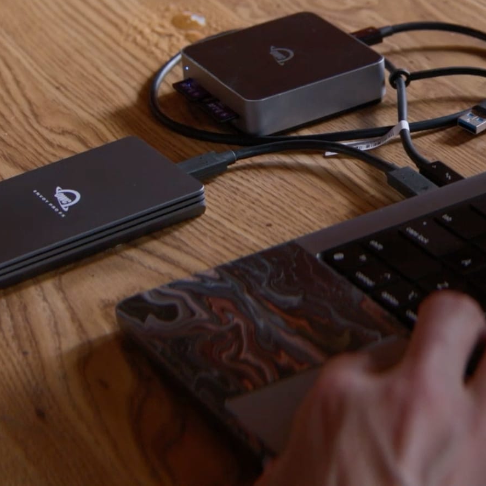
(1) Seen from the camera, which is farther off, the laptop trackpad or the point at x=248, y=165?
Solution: the point at x=248, y=165
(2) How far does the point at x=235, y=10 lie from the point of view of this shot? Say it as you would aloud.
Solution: ninety-three centimetres
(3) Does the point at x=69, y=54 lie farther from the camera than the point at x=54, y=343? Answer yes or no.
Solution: yes
